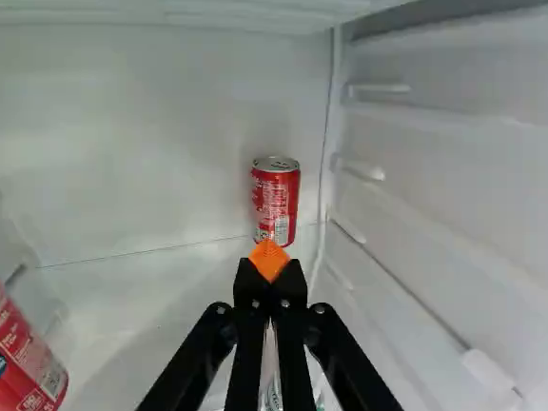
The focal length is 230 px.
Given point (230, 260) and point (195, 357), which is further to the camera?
point (230, 260)

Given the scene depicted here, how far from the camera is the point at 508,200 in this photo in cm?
14.6

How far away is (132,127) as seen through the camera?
23.5 cm

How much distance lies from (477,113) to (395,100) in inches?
3.11

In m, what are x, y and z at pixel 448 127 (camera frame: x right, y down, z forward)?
(0.135, -0.060, 0.178)

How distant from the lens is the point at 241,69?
9.67 inches

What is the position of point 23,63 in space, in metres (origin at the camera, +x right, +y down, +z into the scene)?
(-0.215, -0.122, 0.189)

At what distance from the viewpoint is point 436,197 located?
0.635 feet

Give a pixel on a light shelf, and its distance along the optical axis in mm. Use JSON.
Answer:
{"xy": [173, 274], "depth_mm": 316}

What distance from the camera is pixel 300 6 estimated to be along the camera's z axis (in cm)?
14.6

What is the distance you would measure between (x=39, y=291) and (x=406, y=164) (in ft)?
1.371

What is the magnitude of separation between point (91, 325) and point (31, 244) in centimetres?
13.9

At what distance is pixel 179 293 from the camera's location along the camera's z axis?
33.1 centimetres

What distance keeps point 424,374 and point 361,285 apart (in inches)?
4.21

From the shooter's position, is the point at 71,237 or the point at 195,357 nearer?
the point at 195,357

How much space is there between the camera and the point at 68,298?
280 mm

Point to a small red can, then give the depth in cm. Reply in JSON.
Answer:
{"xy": [275, 198], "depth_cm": 25.0}

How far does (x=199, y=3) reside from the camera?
0.471ft

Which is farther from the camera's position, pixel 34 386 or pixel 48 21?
pixel 48 21
